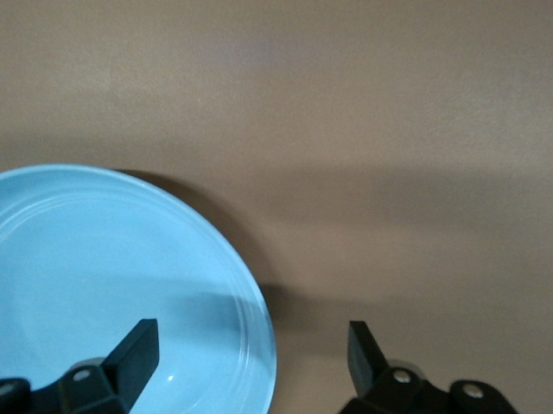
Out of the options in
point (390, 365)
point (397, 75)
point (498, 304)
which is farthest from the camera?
point (498, 304)

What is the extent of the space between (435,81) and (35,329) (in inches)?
10.25

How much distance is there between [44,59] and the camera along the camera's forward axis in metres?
0.170

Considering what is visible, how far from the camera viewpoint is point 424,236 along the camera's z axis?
17.9 centimetres

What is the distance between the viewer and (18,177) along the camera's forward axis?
165mm

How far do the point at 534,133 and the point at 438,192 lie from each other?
54mm

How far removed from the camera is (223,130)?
6.82 inches

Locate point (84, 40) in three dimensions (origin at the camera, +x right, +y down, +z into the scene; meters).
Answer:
(-0.098, -0.085, 0.168)

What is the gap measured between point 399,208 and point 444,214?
0.024 m

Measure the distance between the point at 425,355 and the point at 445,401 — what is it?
0.336 ft

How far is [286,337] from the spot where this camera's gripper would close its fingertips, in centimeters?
3.8

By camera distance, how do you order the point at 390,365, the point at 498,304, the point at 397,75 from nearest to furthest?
the point at 390,365 < the point at 397,75 < the point at 498,304

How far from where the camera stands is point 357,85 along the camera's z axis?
0.166m

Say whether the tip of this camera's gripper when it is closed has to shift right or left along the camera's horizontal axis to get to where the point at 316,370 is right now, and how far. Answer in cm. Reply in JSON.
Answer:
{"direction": "right", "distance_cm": 3.3}

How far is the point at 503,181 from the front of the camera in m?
0.172

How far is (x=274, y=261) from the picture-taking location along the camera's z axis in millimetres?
186

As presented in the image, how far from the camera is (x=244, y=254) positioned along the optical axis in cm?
18.6

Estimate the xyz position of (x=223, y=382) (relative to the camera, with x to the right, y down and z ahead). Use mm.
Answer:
(-32, 102, 194)

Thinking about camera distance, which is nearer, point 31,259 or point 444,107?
point 444,107

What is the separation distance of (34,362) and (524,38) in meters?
0.319

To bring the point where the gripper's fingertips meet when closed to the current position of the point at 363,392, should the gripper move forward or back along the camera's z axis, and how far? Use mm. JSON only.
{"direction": "back", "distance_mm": 42}

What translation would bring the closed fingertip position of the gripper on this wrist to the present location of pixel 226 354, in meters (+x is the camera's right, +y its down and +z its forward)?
(-0.019, 0.024, 0.027)

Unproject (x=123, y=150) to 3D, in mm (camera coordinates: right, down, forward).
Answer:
(-83, -31, 178)

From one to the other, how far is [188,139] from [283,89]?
0.182 feet

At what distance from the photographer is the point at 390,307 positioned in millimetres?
188

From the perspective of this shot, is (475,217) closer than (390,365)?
No

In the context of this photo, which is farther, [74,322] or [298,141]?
[74,322]
